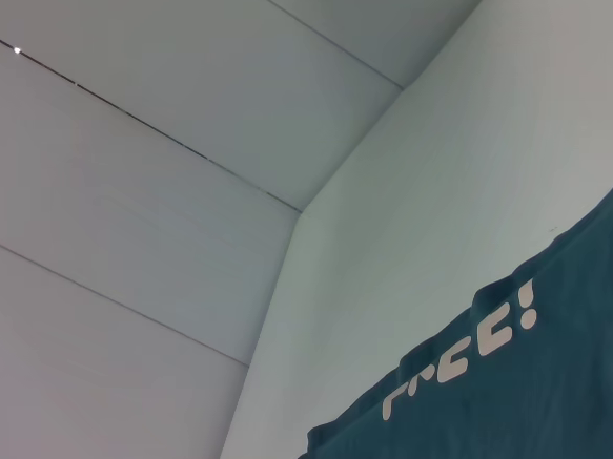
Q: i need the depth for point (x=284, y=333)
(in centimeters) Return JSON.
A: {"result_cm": 100.9}
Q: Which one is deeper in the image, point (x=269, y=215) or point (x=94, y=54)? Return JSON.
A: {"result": "point (x=269, y=215)"}
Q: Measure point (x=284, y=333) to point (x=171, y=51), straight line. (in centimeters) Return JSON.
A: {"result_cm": 51.8}
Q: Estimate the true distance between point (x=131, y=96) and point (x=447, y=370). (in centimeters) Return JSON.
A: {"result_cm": 88.6}
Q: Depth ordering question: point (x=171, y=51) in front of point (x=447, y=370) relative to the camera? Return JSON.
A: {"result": false}
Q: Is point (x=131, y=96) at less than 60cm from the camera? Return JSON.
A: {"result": false}
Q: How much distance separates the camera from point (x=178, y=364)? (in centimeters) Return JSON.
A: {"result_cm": 105.5}
